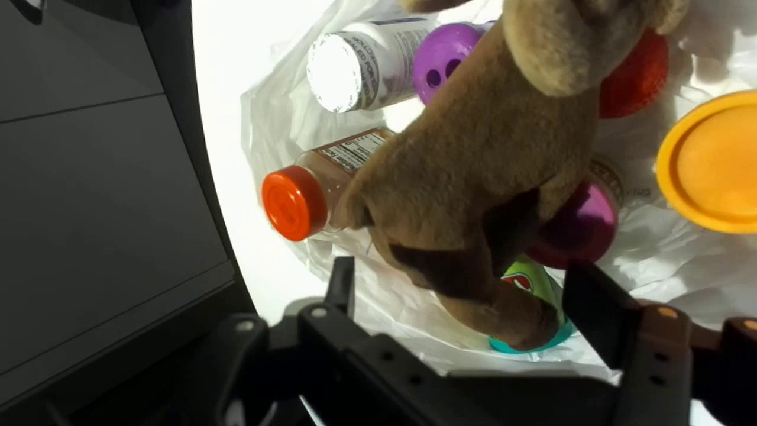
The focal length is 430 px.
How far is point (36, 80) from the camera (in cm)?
174.7
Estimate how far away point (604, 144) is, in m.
0.222
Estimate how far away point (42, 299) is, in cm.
190.2
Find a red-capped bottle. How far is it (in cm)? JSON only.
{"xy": [295, 203], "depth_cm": 24.8}
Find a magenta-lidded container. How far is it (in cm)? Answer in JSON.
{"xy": [591, 218], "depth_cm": 19.3}
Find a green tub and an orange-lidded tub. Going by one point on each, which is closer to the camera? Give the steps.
Green tub: pixel (536, 275), depth ≈ 25.7 cm
Orange-lidded tub: pixel (716, 163), depth ≈ 15.8 cm
Depths: 15.8 < 25.7
Closer: orange-lidded tub
